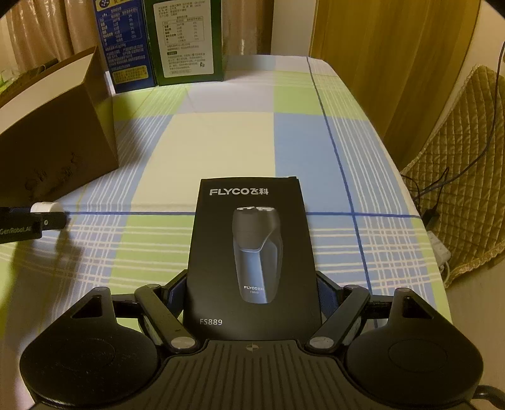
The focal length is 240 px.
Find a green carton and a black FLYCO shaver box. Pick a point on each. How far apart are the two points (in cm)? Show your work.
Green carton: pixel (186, 41), depth ≈ 29.6 cm
Black FLYCO shaver box: pixel (249, 233), depth ≈ 13.5 cm
Offset in the image plane ≈ 31.6 cm
Depth offset = 29.6 − 13.5 = 16.1 cm
Straight-line distance = √(offset in the image plane² + depth offset²) = √(31.6² + 16.1²) = 35.5 cm
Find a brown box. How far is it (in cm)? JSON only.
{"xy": [56, 142], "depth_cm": 17.1}
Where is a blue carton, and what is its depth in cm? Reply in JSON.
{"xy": [126, 47], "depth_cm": 28.7}
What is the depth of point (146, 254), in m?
0.188
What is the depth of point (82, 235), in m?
0.196
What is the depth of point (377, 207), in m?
0.219
